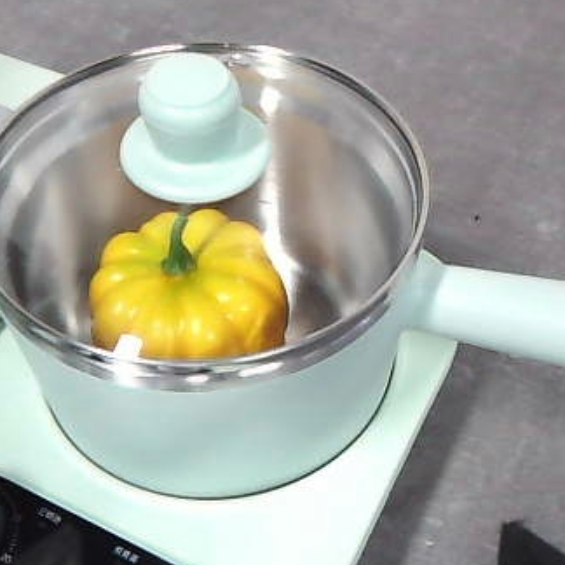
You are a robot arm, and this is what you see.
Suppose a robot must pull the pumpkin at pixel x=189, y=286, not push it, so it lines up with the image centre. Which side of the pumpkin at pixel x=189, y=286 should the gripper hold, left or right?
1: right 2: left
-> 1: right
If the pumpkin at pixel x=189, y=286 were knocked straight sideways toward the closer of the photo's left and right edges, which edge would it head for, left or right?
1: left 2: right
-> 1: left
